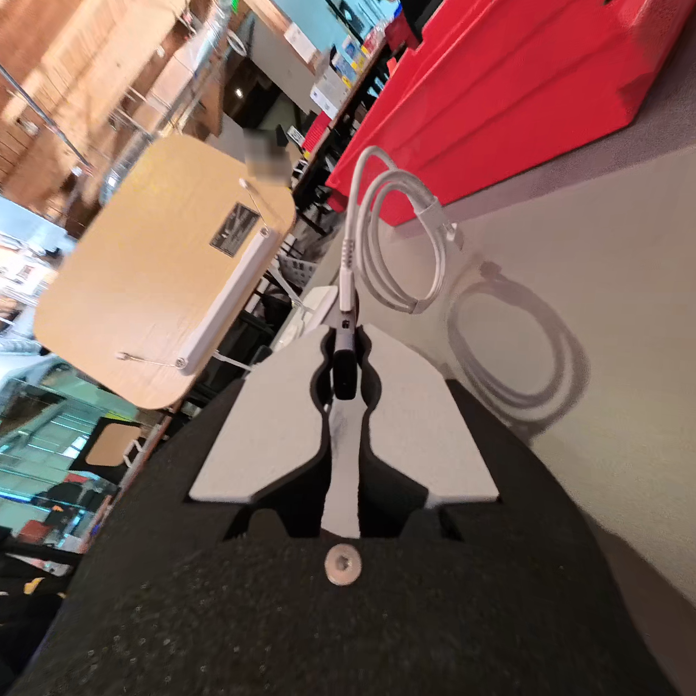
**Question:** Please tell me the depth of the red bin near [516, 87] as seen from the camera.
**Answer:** 18.4 centimeters

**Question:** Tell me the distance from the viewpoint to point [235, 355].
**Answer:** 172.5 centimeters

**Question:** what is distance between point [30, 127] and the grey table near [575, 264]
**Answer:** 529.4 centimeters

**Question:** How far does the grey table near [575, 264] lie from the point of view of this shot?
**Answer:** 16.3 centimeters

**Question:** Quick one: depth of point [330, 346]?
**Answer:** 11.7 centimeters

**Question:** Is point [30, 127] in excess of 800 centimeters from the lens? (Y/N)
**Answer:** N

